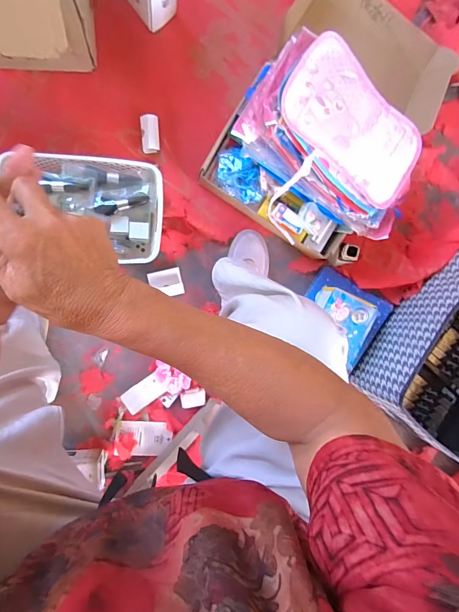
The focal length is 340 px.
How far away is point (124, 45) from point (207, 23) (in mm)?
188

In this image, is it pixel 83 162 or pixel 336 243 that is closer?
pixel 83 162

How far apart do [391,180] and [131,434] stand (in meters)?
0.73

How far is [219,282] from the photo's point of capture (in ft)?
2.13

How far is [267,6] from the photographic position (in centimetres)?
74.1

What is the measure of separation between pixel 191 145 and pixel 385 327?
606 mm

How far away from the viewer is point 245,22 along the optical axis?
0.73 m

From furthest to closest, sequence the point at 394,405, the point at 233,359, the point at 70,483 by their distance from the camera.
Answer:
1. the point at 394,405
2. the point at 70,483
3. the point at 233,359

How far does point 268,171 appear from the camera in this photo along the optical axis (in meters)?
0.64

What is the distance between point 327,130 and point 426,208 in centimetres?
40.5

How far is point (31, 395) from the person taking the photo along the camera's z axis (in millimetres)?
458

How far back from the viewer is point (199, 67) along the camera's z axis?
2.341 ft

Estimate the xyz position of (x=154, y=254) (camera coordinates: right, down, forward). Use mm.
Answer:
(-145, -101, 637)

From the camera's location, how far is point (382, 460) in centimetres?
20.9

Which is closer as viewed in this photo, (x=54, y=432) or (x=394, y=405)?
(x=54, y=432)

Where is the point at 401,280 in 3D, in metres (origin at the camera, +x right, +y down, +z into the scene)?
(0.383, -0.059, 0.783)

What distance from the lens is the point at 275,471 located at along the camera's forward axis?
0.33 metres

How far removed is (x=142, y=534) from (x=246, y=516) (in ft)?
0.27

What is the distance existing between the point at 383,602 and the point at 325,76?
67.1cm

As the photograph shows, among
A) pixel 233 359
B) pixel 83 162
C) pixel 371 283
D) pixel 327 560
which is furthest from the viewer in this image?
pixel 371 283

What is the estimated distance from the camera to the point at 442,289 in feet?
2.39

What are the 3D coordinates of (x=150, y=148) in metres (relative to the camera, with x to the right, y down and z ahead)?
(-0.170, -0.335, 0.692)
